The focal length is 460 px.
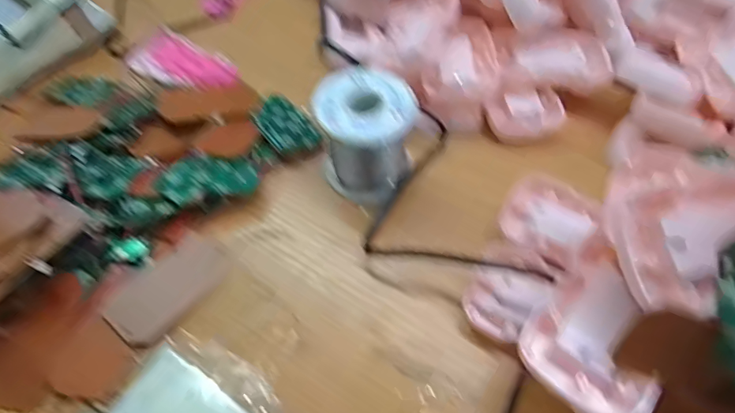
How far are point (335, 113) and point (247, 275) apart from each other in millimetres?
114

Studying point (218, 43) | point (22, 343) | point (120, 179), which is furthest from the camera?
point (218, 43)

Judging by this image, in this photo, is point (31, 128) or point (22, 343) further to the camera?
point (31, 128)

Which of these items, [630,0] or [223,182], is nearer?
[223,182]

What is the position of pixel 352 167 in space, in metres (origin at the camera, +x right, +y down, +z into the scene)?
(-0.010, -0.027, 0.318)

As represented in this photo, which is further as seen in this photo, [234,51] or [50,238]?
[234,51]

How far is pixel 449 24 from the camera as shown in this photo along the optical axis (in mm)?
351

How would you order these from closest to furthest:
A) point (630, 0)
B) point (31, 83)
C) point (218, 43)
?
point (630, 0) < point (31, 83) < point (218, 43)

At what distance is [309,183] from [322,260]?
0.208 feet

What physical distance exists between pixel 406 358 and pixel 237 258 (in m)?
0.122

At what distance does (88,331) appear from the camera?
0.261 m

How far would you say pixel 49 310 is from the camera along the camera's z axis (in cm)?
26.8

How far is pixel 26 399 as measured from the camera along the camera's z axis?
0.251 metres

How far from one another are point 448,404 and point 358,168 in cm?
15.9

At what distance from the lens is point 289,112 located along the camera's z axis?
35.8 centimetres

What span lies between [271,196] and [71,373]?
0.495ft

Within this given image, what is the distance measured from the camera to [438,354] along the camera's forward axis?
257mm

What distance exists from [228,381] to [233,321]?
0.033m

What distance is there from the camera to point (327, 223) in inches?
12.23

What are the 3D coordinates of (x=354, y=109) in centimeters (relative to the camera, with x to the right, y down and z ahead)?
(-0.8, -5.9, 27.7)

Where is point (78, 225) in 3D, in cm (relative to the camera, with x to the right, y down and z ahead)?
(-17.7, 1.2, 28.4)

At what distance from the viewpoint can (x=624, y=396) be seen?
0.196 metres

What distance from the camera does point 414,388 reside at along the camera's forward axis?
246mm
